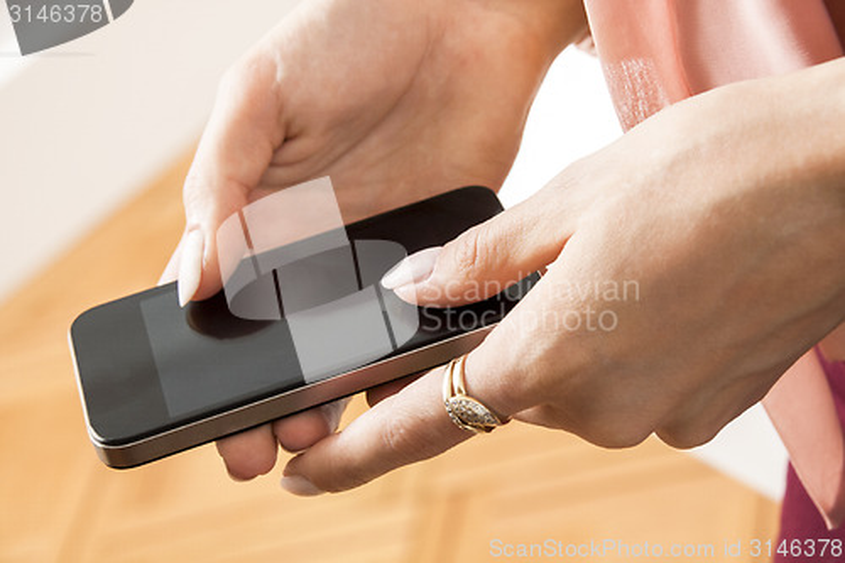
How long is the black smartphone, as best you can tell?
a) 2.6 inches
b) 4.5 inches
b
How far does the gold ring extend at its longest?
0.7 inches.
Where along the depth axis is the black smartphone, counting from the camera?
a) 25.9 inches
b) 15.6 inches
b
